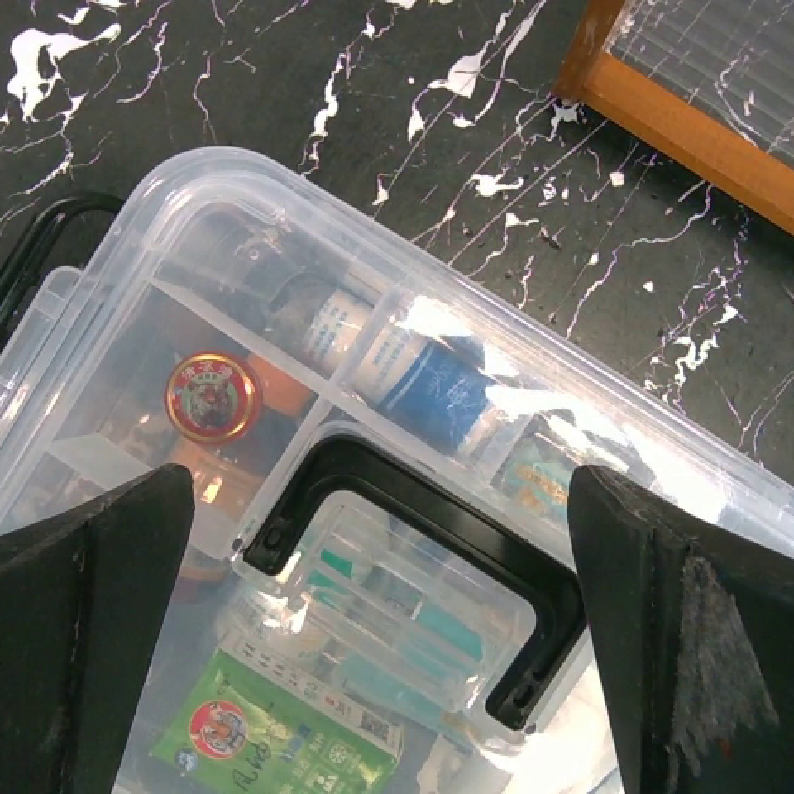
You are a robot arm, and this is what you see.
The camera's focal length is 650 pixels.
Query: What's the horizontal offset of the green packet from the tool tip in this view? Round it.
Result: My estimate is 0.03 metres left.
